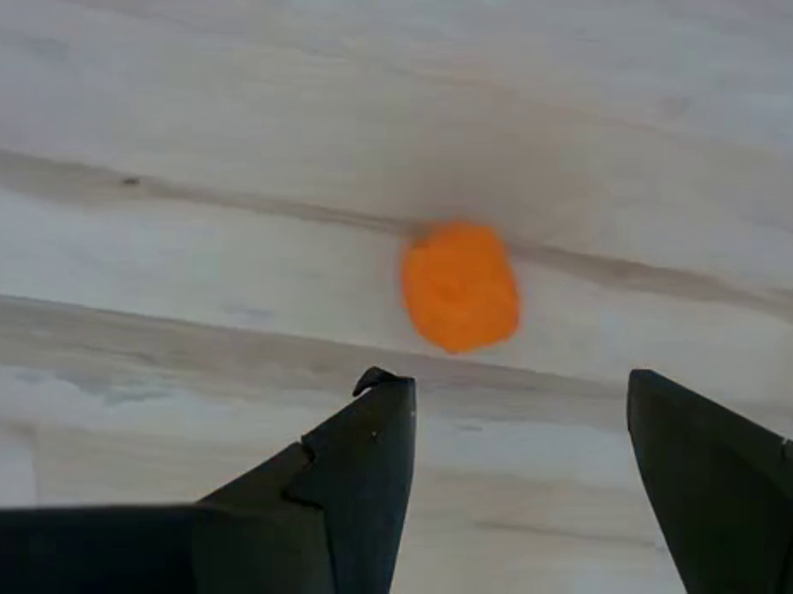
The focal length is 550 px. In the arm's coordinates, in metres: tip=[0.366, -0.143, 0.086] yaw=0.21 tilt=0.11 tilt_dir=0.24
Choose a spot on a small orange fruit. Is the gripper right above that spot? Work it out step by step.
Small orange fruit: at (460, 286)
Where the gripper would land: (478, 283)
Gap right in the picture ≈ -0.006 m
Gap up in the picture ≈ -0.001 m
Picture right, in the arm's axes = (cos(yaw), sin(yaw)) = (cos(0.21), sin(0.21)) = (0.978, 0.208)
Picture up, in the arm's axes = (-sin(yaw), cos(yaw)) = (-0.208, 0.978)
Move = gap right × picture right + gap up × picture up = -0.006 × (0.978, 0.208) + (-0.001) × (-0.208, 0.978) = (-0.006, -0.002) m
Goal = tip + move = (0.366, -0.143) + (-0.006, -0.002) = (0.360, -0.145) m
Length of the move = √((-0.006)² + (-0.002)²) = 0.006 m
Lined up (within 0.02 m)? 0.006 < 0.02, so yes
